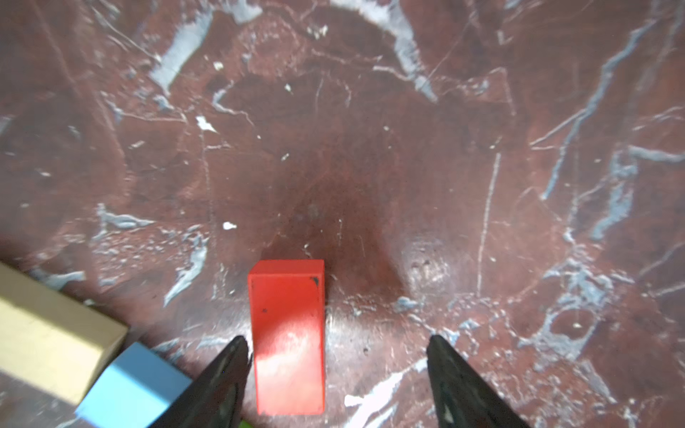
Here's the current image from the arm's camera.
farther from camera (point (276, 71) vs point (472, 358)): Point (472, 358).
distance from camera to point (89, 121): 3.9 inches.
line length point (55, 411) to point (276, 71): 7.4 inches.
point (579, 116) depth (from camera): 3.9 inches.
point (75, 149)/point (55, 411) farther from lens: Point (55, 411).
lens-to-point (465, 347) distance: 4.6 inches.
